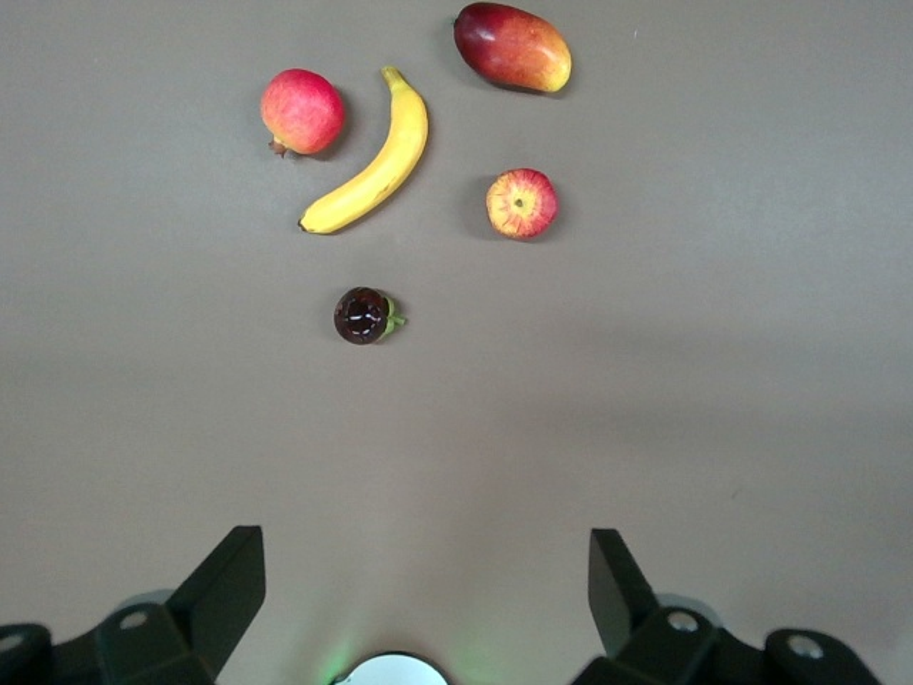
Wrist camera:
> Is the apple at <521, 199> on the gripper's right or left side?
right
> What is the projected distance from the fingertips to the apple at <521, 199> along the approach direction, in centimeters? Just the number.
39.4
